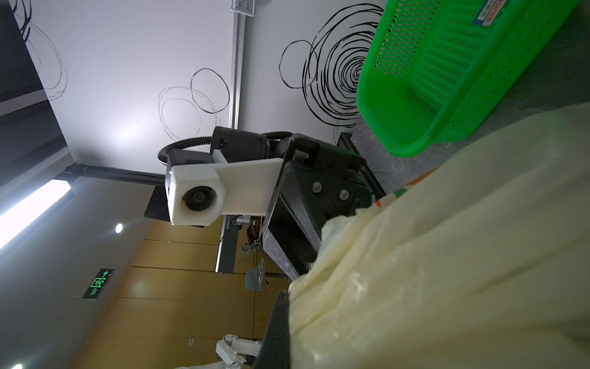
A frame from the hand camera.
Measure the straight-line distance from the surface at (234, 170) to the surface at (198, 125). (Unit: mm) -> 634 mm.
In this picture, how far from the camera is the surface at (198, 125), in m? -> 0.693 m.
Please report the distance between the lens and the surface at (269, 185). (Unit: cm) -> 16.1 cm.
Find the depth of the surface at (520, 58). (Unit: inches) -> 8.9 in.
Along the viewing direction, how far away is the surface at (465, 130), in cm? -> 28.1 cm.
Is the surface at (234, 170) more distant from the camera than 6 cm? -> Yes.
